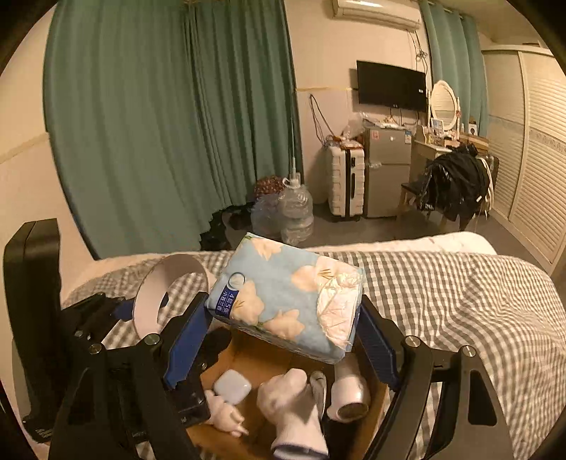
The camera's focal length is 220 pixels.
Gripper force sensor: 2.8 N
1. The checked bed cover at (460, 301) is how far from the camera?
301 mm
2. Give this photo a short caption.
Gripper holding a floral pack in a bedroom
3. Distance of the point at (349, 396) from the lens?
171 mm
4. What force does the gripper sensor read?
2.8 N
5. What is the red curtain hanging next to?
The curtain is green, not red; it hangs by a pale wall.
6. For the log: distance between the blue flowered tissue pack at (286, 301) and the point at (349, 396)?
162 mm
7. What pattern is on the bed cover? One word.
Checked
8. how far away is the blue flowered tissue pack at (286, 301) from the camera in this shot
101 mm
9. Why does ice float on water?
Ice floats because it is less dense than liquid water.
